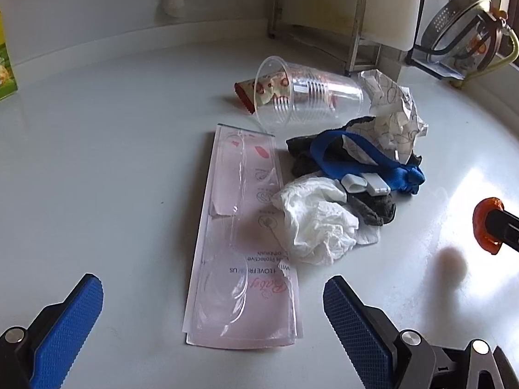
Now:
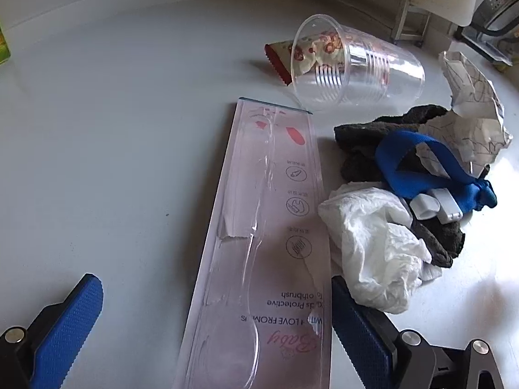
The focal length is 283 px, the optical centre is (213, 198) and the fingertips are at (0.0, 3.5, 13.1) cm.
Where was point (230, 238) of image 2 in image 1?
[218, 216]
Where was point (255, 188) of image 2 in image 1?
[234, 185]
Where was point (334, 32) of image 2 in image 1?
[284, 70]
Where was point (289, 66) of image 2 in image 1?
[253, 99]
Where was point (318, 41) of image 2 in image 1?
[275, 77]
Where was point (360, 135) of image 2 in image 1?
[304, 143]
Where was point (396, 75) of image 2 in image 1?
[342, 98]
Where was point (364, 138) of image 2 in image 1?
[306, 144]
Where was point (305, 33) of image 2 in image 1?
[264, 72]
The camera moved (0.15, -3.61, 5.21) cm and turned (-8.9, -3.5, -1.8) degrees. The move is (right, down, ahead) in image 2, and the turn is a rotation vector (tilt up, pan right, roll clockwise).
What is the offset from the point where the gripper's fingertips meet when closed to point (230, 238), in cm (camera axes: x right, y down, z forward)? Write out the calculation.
Match in image 1: (218, 216)
Lens distortion: small
With the camera's turn undone = (218, 216) rotated by (8.9, 3.5, 1.8) degrees = (236, 172)
Disparity in y = 172 - 238 = -66 px
Pixels from centre = 172 - 198 = -26 px
Depth = (focal length * move down - pixels from centre * move ahead) / disparity = (283 * (-3.61) - (-26) * 5.21) / (-66) = (-1021.63 - (-135.46)) / (-66) = -886.17 / (-66) = 13.4 cm
Right of the camera = (x - centre x) * depth / focal length = (230 - 213) * 13.4 / 283 = 0.8 cm
Down from the camera = (y - centre y) * depth / focal length = (238 - 198) * 13.4 / 283 = 1.9 cm
From the fingertips = (right, down, depth) - fingertips = (0.8, 1.9, 13.4) - (0.0, 3.5, 13.1) = (0.8, -1.6, 0.3) cm
Between the fingers? maybe
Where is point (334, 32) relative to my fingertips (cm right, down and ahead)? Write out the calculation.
Match in image 1: (284, 70)
Lens distortion: too large to triangulate
Estimated depth ≈ 16.2 cm
Right of the camera ≈ 8.5 cm
Down from the camera ≈ -11.7 cm
From the fingertips = (right, down, depth) - fingertips = (8.5, -11.7, 16.2) - (0.0, 3.5, 13.1) = (8.5, -15.2, 3.1) cm
Between the fingers? no
